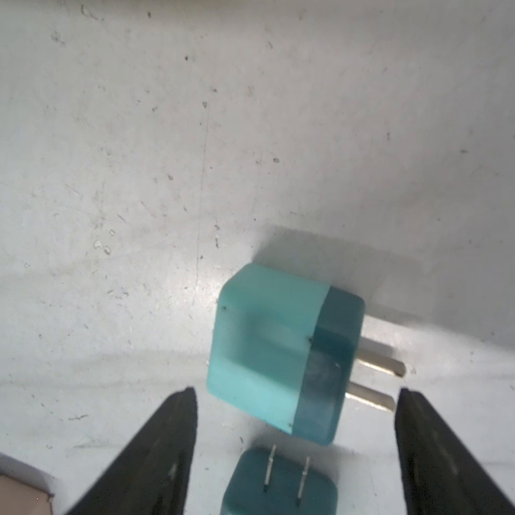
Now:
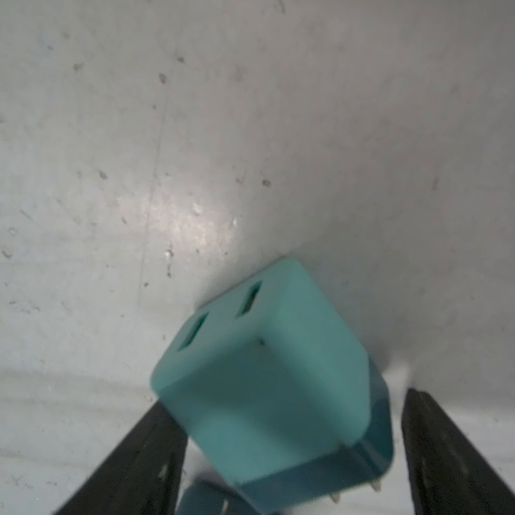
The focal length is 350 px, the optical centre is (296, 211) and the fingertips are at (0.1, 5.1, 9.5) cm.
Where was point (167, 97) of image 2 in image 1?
[208, 115]
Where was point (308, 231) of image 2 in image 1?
[308, 190]
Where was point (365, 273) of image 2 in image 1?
[354, 214]
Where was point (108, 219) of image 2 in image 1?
[174, 209]
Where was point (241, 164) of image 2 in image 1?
[258, 150]
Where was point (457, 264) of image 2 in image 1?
[420, 193]
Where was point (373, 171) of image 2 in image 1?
[345, 136]
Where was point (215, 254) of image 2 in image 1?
[248, 222]
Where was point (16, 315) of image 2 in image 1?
[112, 302]
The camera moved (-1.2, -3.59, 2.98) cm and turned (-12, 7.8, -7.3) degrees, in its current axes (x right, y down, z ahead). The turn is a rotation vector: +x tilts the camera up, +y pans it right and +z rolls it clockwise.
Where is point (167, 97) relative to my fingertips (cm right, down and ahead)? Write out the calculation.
Match in image 1: (208, 115)
Lens distortion: small
Corrected for the turn = (208, 115) rotated by (12, -7.8, 7.3) degrees = (164, 8)
Parallax in y = 8 - 97 = -89 px
Pixels from centre = 8 - 211 = -203 px
Depth = (focal length * move down - pixels from centre * move ahead) / parallax = (350 * (-3.59) - (-203) * 2.98) / (-89) = (-1256.5 - (-604.94)) / (-89) = -651.56 / (-89) = 7.3 cm
Right of the camera: about -2.7 cm
Down from the camera: about -2.2 cm
Offset = (right, down, depth) - fingertips = (-2.7, -2.2, 7.3) - (0.1, 5.1, 9.5) = (-2.8, -7.3, -2.2) cm
Between the fingers? no
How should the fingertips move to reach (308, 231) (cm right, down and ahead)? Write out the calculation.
Match in image 1: (308, 190)
Lens distortion: small
Corrected for the turn = (308, 190) rotated by (12, -7.8, 7.3) degrees = (267, 113)
Parallax in y = 113 - 231 = -118 px
Pixels from centre = 113 - 211 = -98 px
Depth = (focal length * move down - pixels from centre * move ahead) / parallax = (350 * (-3.59) - (-98) * 2.98) / (-118) = (-1256.5 - (-292.04)) / (-118) = -964.46 / (-118) = 8.2 cm
Right of the camera = (x - centre x) * depth / focal length = (308 - 296) * 8.2 / 350 = 0.3 cm
Down from the camera = (y - centre y) * depth / focal length = (231 - 211) * 8.2 / 350 = 0.5 cm
Offset = (right, down, depth) - fingertips = (0.3, 0.5, 8.2) - (0.1, 5.1, 9.5) = (0.2, -4.6, -1.3) cm
Between the fingers? no
